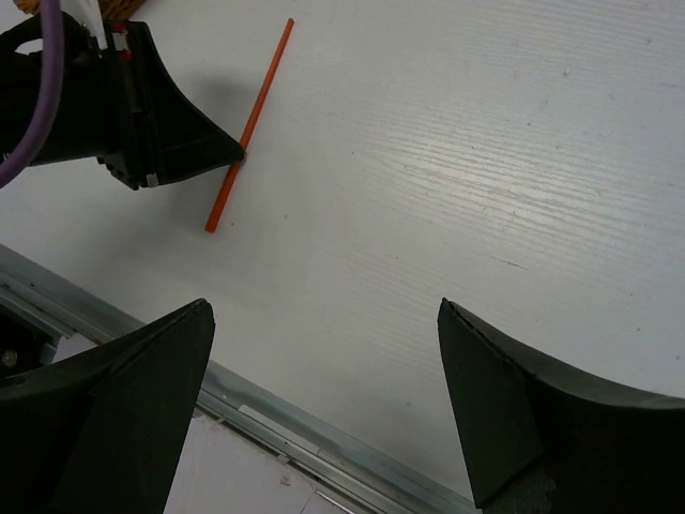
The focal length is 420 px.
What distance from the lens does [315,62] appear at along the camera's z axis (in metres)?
0.334

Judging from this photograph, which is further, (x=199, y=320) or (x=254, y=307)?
(x=254, y=307)

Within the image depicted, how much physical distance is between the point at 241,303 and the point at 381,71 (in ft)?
0.694

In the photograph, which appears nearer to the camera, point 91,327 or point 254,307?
point 254,307

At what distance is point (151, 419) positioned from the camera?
4.01 inches

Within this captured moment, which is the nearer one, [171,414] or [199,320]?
[171,414]

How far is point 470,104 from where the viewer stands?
29.0 centimetres

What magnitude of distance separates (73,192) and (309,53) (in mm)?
277

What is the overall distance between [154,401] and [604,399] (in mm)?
96

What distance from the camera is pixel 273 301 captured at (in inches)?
13.07

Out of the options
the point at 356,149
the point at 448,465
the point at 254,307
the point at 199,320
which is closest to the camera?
the point at 199,320

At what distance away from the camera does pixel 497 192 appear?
0.280 meters

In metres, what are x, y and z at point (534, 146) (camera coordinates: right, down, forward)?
(0.126, -0.077, 0.273)

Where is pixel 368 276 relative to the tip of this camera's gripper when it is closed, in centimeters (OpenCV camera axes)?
(2.5, -0.7, 15.7)

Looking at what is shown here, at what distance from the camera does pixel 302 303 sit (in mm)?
323

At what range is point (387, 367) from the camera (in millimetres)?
297

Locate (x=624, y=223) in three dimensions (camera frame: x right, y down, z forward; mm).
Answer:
(172, -24, 253)

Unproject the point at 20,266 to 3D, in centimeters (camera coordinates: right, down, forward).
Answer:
(-34.8, 0.3, 44.7)

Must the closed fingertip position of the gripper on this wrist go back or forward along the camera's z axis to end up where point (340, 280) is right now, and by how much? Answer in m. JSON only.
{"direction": "forward", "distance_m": 0.164}

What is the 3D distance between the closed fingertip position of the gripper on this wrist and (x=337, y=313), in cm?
16.5

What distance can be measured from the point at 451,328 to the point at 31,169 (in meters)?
0.495

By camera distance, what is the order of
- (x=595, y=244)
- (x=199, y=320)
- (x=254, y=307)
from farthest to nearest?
(x=254, y=307), (x=595, y=244), (x=199, y=320)

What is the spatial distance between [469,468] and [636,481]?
0.065m

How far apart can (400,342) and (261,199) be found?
0.158 meters

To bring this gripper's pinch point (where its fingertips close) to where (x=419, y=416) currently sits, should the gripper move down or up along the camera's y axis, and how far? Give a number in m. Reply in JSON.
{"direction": "down", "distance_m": 0.088}

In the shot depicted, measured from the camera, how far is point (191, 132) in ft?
1.004

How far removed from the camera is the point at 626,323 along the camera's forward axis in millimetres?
249
